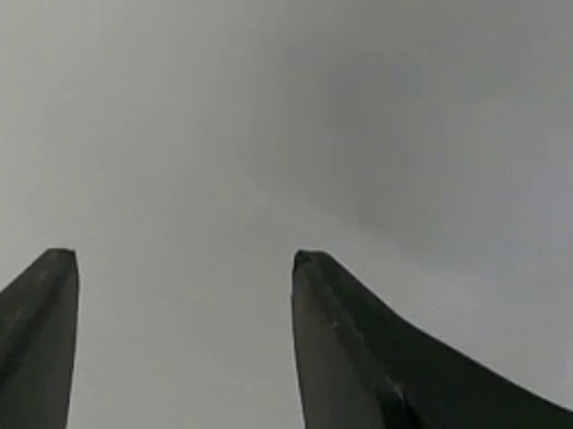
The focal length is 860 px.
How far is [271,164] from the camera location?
290mm

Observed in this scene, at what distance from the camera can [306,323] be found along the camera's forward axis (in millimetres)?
137

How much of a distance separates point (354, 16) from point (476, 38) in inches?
1.45

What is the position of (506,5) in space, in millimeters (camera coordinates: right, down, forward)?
(62, -60, 246)

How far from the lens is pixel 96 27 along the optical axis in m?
0.296

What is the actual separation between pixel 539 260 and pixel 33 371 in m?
0.196

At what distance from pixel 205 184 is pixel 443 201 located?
0.082m

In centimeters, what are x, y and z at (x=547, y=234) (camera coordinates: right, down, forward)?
(7.7, 0.5, 26.5)

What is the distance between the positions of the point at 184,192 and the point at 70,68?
0.062 m

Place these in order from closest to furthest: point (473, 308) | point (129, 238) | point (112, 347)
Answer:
point (473, 308) < point (129, 238) < point (112, 347)

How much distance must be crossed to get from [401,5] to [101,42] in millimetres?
108

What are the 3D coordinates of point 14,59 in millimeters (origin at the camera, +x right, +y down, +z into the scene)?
(-103, -59, 313)

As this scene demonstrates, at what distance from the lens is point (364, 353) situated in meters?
0.100

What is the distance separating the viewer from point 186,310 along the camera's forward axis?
32.2cm

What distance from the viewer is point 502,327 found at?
0.280m

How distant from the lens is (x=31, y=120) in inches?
12.59

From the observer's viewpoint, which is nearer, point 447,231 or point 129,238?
point 447,231

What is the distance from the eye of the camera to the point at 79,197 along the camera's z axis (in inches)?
12.74

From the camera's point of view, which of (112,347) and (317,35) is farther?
(112,347)

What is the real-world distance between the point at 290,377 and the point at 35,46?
0.502 feet

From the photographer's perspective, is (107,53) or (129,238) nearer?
(107,53)

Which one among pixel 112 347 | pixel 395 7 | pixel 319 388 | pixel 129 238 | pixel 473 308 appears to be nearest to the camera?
pixel 319 388

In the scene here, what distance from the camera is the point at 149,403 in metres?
0.345
